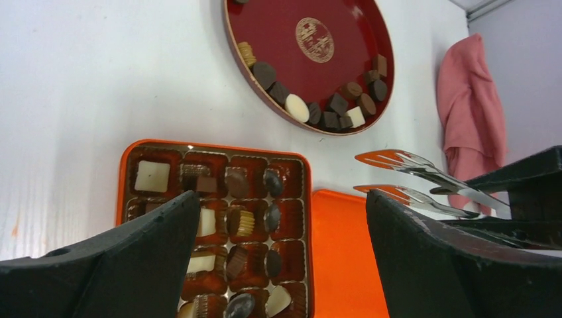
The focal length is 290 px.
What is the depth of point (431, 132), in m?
0.556
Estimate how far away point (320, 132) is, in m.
0.370
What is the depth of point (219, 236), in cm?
27.7
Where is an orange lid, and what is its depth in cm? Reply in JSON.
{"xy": [348, 287], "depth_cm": 38.5}
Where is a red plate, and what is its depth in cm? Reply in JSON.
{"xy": [264, 21], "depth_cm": 37.5}
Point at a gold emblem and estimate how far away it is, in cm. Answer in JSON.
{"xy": [315, 40], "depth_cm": 42.3}
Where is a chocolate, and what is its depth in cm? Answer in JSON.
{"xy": [264, 72], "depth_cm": 34.4}
